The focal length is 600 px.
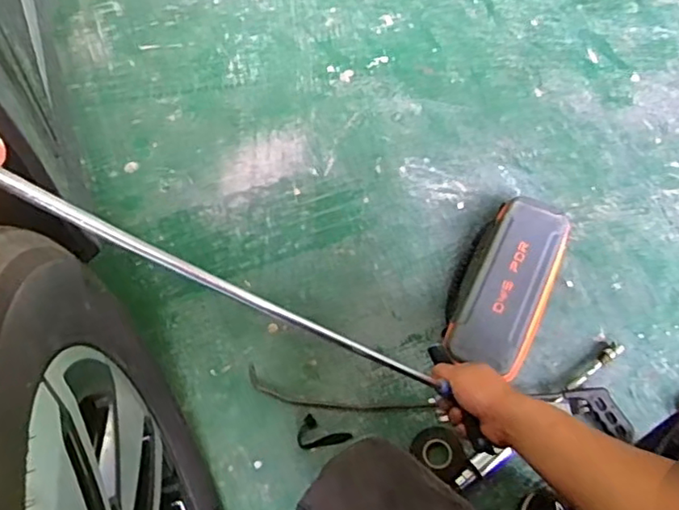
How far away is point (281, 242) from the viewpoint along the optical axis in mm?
1158

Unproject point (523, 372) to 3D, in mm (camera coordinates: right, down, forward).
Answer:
(309, 197, 1005)

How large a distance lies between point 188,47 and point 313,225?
1.899ft

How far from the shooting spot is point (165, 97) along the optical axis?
1.343 meters

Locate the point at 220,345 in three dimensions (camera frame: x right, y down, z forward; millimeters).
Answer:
(-207, 158, 1056)

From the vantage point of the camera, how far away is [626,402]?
98.2 cm

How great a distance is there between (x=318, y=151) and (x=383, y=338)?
434 mm

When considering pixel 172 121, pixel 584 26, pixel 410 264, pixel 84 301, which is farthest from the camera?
pixel 584 26

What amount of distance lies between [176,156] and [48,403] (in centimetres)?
89.9

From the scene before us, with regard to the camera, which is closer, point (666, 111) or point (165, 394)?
point (165, 394)

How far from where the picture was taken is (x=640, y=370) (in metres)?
1.009

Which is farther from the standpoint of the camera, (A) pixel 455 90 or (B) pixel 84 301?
(A) pixel 455 90

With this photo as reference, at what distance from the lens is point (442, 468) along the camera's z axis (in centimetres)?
92.0

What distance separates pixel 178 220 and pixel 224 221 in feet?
0.301

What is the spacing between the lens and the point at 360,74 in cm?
138.1

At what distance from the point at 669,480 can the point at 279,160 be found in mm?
936

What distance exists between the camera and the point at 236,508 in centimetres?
92.2

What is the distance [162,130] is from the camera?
1.301 metres

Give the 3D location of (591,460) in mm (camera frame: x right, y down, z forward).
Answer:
(237, 193, 563)

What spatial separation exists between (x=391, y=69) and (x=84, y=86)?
0.699 metres

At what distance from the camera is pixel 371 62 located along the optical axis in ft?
4.591

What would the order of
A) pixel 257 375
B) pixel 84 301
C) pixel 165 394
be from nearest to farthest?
pixel 84 301
pixel 165 394
pixel 257 375

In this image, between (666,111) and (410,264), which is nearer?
(410,264)
